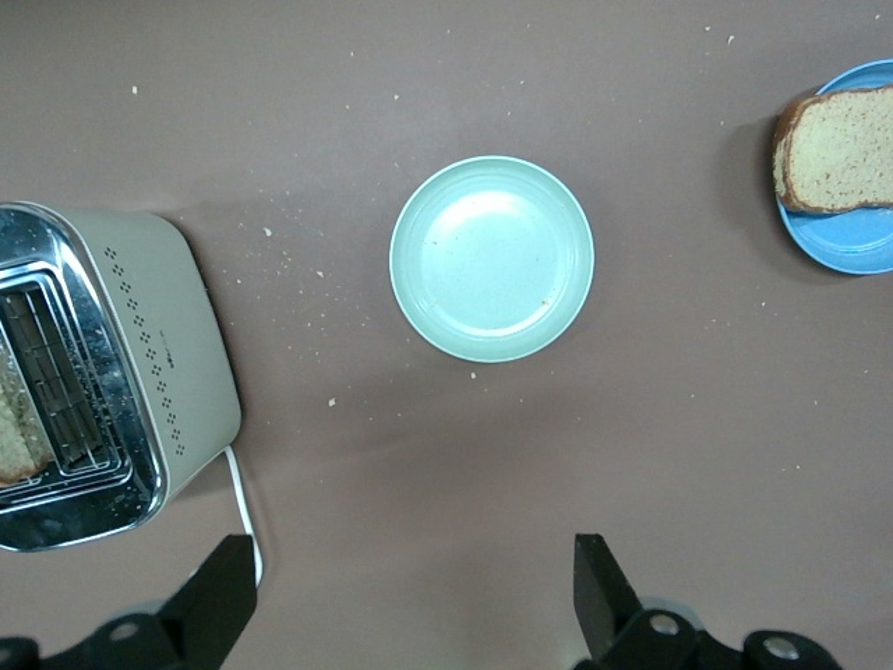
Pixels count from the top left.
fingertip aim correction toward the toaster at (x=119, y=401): left by 22.4 cm; up by 0.1 cm
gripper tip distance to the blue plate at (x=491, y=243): 41.1 cm
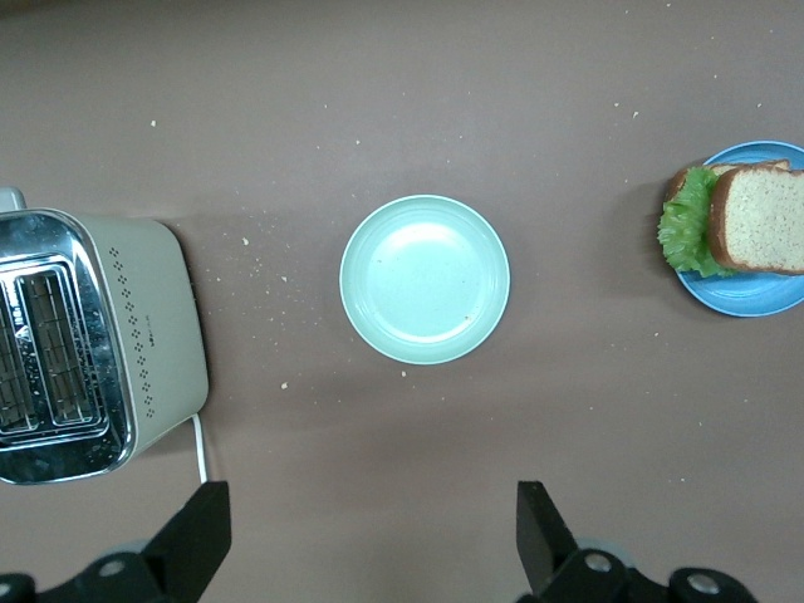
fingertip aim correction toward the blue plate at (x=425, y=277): right by 3.3 cm; up by 6.1 cm
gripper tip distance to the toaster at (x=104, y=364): 37.1 cm
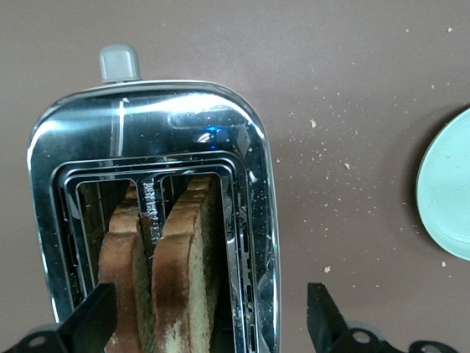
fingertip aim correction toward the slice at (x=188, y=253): left by 1.3 cm; up by 1.5 cm
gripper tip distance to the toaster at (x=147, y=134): 9.3 cm
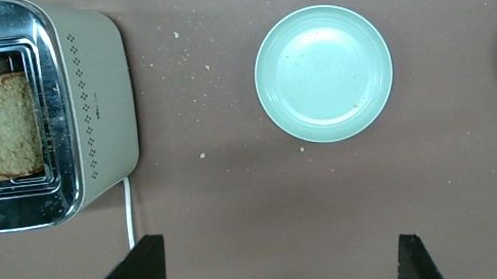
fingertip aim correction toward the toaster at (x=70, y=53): left by 25.0 cm; up by 8.2 cm
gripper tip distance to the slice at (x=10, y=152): 39.0 cm
